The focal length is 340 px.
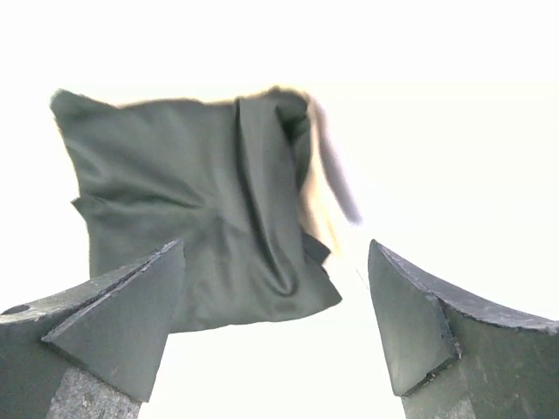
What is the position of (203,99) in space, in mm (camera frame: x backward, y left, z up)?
(-303, 73, 95)

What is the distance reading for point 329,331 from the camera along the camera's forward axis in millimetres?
352

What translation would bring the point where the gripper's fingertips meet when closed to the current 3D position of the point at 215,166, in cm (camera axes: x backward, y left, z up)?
(-14.8, 5.6, 5.4)

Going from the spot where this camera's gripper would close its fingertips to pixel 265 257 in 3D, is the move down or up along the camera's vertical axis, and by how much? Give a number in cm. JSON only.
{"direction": "down", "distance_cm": 2.6}

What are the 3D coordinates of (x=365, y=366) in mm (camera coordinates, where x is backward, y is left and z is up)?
(-358, -83, -166)

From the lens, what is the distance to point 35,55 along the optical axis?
0.309 metres

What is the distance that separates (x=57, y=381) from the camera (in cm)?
6.9

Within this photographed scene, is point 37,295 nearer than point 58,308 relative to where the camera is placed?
No

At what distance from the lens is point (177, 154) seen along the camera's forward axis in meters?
0.296

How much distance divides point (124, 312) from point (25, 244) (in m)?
0.293

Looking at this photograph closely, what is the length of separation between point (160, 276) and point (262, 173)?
0.584 ft

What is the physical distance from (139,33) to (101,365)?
0.318 metres

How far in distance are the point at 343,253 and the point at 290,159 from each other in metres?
0.103

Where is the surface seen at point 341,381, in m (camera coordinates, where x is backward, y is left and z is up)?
(-0.356, -0.058, -0.181)

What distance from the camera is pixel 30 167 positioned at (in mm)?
312

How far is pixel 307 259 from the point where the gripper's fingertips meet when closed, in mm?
162

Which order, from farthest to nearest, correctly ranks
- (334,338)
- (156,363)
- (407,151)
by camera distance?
1. (334,338)
2. (407,151)
3. (156,363)

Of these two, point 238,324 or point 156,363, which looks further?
point 238,324

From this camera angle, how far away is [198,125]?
0.296 metres

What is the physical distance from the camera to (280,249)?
298 mm

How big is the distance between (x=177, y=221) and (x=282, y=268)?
101mm

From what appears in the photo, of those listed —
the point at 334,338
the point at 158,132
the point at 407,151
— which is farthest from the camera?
the point at 334,338

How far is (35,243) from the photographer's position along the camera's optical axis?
12.40 inches

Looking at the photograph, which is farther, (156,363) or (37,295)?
(37,295)

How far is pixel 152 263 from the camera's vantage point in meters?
0.117

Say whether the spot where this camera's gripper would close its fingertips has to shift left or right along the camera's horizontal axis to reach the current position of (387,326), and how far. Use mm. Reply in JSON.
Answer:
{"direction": "right", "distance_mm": 41}

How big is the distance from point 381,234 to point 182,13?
0.280m
